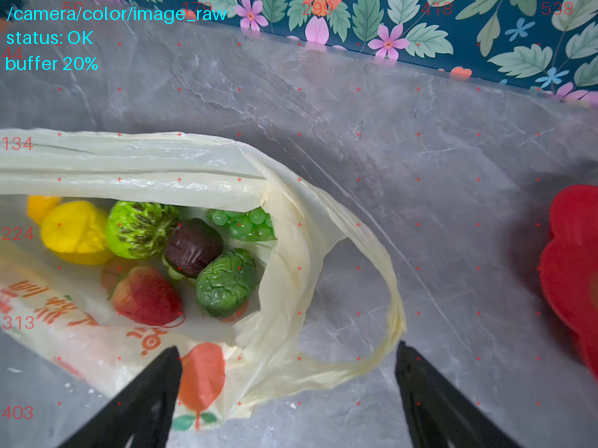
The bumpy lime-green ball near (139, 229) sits 9.0 in from the gripper's fingertips.
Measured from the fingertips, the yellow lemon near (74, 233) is 10.9 in away.
